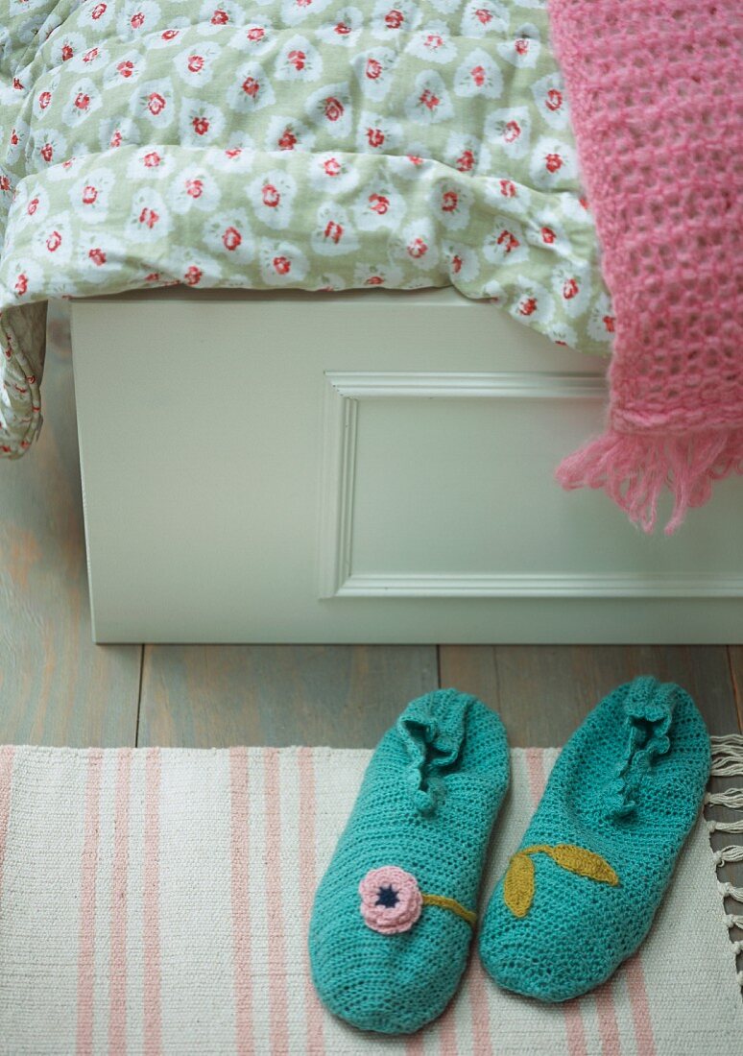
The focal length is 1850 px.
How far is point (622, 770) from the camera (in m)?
1.25
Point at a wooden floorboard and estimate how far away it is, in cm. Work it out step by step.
Position in the image: (277, 694)
Endpoints: (142, 700), (436, 684)
Apparent span = √((436 - 142)² + (700 - 684)²) = 294 px
True span ≈ 21.2 cm
Distance from the camera = focal length × true span / apparent span = 1850 × 21.2 / 294 = 133.4 cm
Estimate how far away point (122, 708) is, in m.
1.32
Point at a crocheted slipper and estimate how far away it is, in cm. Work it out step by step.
Position in the image: (411, 867)
Endpoints: (363, 1028), (462, 696)
Apparent span = √((462 - 363)² + (1028 - 696)²) = 346 px
True span ≈ 22.2 cm
Distance from the camera = focal length × true span / apparent span = 1850 × 22.2 / 346 = 118.7 cm
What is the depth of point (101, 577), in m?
1.31
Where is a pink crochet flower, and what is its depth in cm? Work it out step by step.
Position in the image: (390, 900)
Endpoints: (382, 866), (398, 933)
Apparent span = √((398 - 382)² + (933 - 866)²) = 69 px
True span ≈ 4.3 cm
Distance from the camera = focal length × true span / apparent span = 1850 × 4.3 / 69 = 115.3 cm
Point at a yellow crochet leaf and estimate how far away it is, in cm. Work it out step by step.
Position in the image: (583, 863)
Endpoints: (543, 847), (618, 878)
Apparent span = √((618 - 543)² + (878 - 847)²) = 81 px
True span ≈ 5.2 cm
Distance from the camera = focal length × true span / apparent span = 1850 × 5.2 / 81 = 118.8 cm
